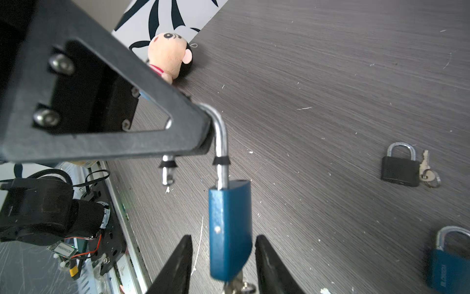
(1) The black lock located at (399, 170) is the destination. Which way should the blue padlock located at (230, 229) be pushed: left or right?
Solution: Right.
(2) Which way, closer to the camera or farther from it, must the black lock located at (399, 170) be carried to arrive at the blue padlock located at (230, 229)?
Solution: Closer.
